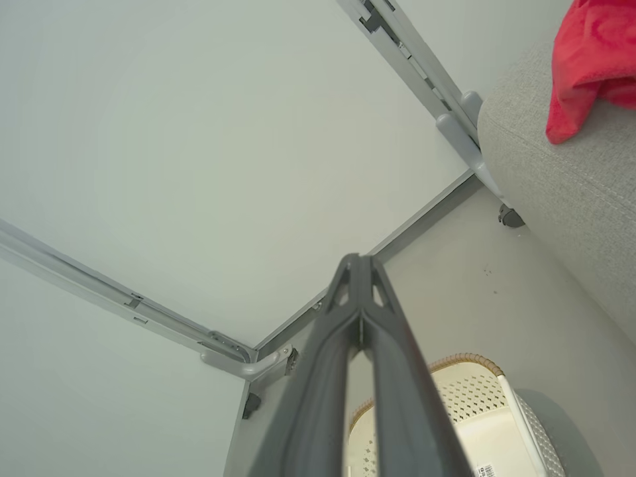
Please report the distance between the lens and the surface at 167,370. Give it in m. 0.916m
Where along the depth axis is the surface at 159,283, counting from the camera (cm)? 101.1cm
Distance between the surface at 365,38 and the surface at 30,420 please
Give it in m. 1.018m
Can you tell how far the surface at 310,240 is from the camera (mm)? 916mm
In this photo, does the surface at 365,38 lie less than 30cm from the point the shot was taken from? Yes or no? no
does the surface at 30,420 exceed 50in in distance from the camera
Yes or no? no
